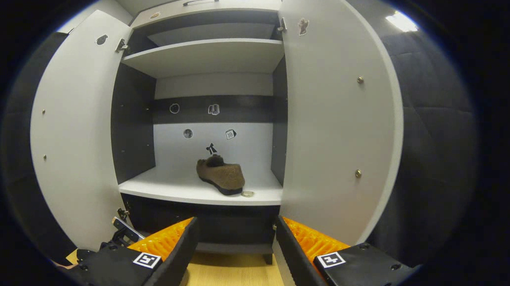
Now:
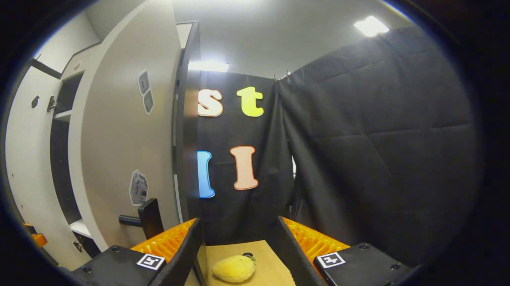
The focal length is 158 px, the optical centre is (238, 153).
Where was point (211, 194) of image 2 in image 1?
hidden
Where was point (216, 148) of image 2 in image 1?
hidden
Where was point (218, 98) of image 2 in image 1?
hidden
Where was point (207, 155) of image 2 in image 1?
hidden
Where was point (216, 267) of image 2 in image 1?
hidden
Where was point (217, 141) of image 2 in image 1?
hidden
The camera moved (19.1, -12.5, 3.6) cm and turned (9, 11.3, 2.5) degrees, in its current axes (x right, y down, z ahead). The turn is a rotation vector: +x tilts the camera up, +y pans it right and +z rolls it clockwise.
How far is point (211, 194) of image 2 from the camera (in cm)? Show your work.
In image 1: hidden, so can't triangulate
Depth ≈ 84.9 cm
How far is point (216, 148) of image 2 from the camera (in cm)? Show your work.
In image 1: hidden, so can't triangulate
Depth ≈ 92.7 cm
